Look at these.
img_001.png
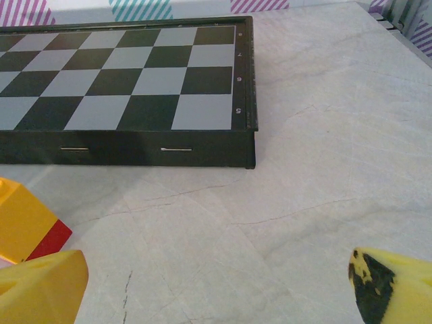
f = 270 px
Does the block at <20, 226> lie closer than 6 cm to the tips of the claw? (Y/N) N
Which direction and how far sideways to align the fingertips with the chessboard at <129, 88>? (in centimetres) 7.1 cm to the left
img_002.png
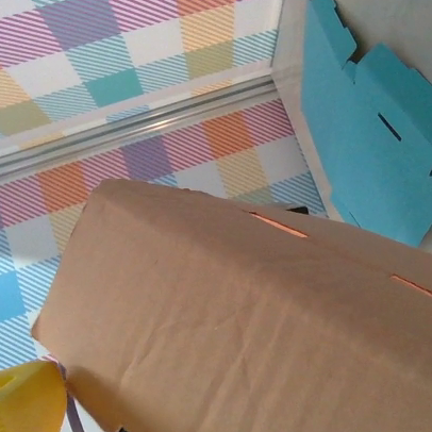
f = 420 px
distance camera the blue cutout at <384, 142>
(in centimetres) 42.9 cm
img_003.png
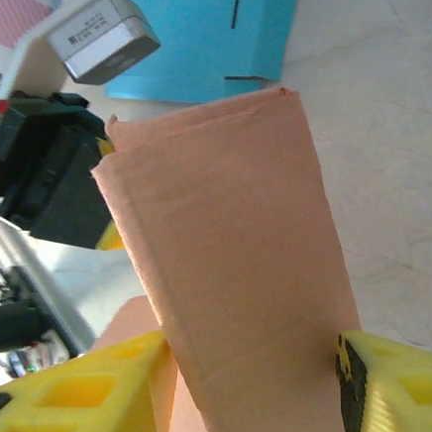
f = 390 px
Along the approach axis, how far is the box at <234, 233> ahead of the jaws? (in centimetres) 0.6 cm
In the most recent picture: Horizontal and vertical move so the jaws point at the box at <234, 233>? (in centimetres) 0.5 cm to the left and 2.9 cm up
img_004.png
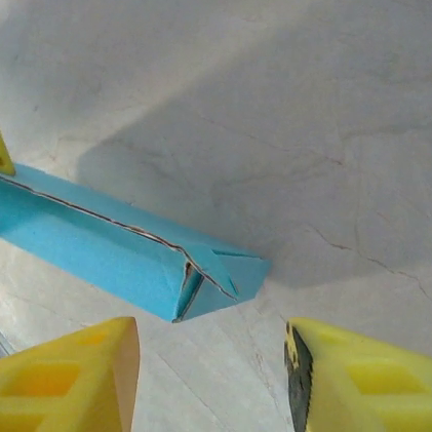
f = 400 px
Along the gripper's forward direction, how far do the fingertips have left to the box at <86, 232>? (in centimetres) 7.0 cm
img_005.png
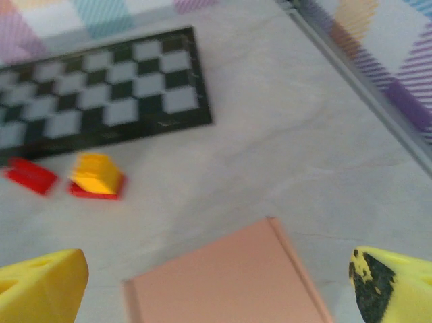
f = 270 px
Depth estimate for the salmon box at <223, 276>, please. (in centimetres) 22.7 cm
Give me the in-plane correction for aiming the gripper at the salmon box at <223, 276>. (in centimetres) 0.7 cm to the right and 11.6 cm down
